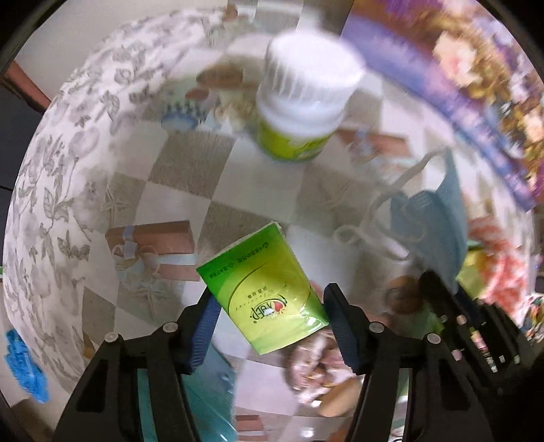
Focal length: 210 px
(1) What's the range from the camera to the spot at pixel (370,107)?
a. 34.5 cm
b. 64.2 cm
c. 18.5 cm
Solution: c.
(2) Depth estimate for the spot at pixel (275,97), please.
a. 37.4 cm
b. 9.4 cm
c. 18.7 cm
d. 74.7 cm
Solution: b.
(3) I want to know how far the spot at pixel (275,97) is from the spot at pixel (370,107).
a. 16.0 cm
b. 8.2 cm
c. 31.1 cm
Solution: a.
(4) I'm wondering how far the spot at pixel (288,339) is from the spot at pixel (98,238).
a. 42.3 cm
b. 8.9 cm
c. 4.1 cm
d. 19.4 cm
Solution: d.
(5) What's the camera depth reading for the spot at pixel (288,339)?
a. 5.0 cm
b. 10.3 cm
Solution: b.
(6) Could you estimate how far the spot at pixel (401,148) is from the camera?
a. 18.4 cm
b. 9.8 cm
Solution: a.
